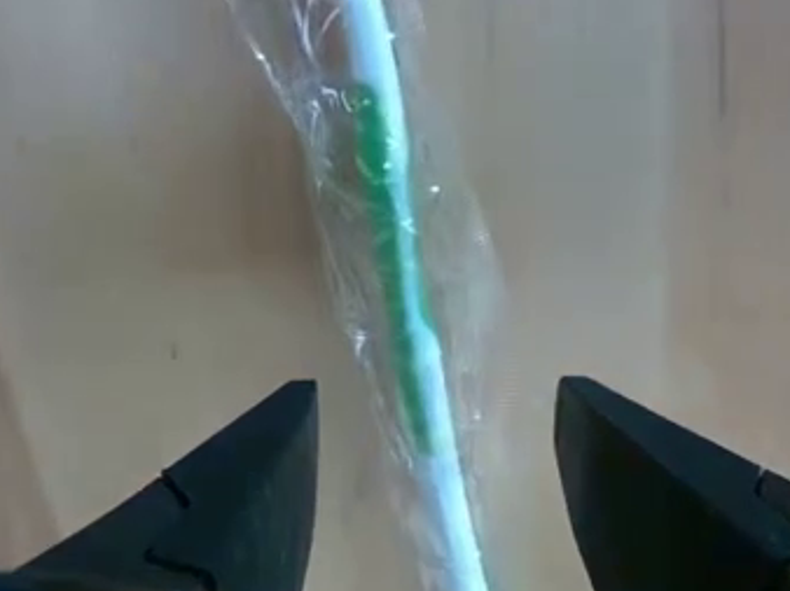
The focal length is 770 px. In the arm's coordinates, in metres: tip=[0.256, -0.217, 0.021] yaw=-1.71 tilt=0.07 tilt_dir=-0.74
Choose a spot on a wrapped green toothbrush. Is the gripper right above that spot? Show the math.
Wrapped green toothbrush: pixel (391, 272)
Spot straight below the gripper: (438, 355)
Gap right in the picture ≈ -0.008 m
Gap up in the picture ≈ 0.015 m
Picture right, in the arm's axes = (cos(yaw), sin(yaw)) = (cos(-1.71), sin(-1.71)) = (-0.139, -0.990)
Picture up, in the arm's axes = (-sin(yaw), cos(yaw)) = (0.990, -0.139)
Move = gap right × picture right + gap up × picture up = -0.008 × (-0.139, -0.990) + 0.015 × (0.990, -0.139) = (0.016, 0.006) m
Target = tip + move = (0.256, -0.217) + (0.016, 0.006) = (0.272, -0.211) m
Distance to move = √(0.016² + 0.006²) = 0.017 m
Lined up (within 0.02 m)? 0.017 < 0.02, so yes
